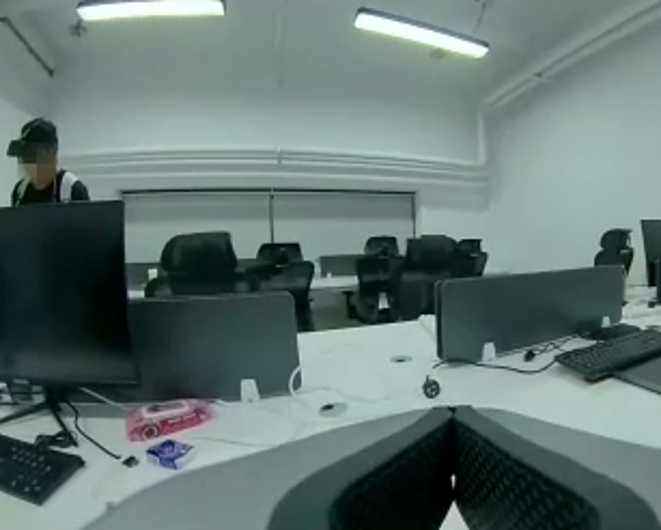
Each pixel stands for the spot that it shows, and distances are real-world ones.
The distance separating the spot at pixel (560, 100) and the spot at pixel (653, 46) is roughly 3.5 feet.
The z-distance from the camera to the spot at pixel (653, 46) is 4.4 feet.
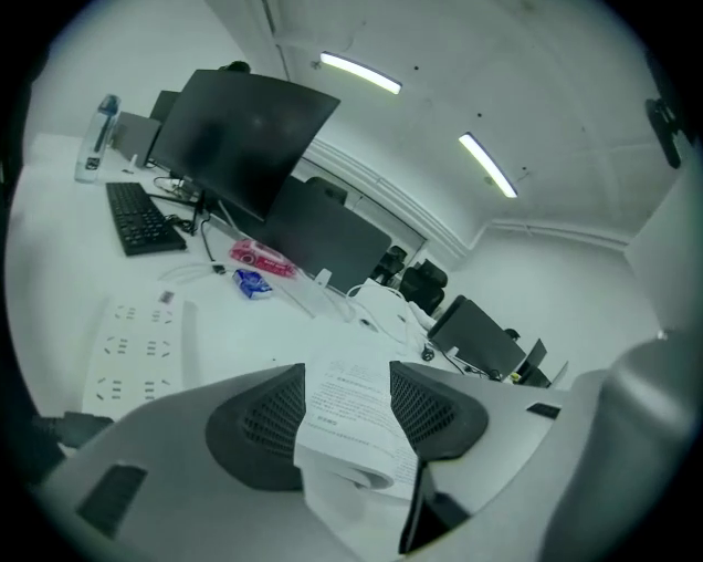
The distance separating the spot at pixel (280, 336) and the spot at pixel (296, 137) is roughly 1.4 feet.
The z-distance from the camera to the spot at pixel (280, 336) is 0.8 feet.
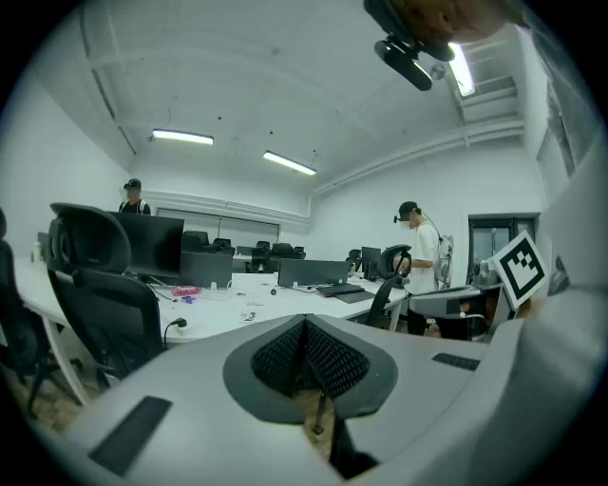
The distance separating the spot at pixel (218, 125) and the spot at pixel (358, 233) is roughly 12.4 feet.
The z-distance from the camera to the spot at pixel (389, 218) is 8.0 feet.
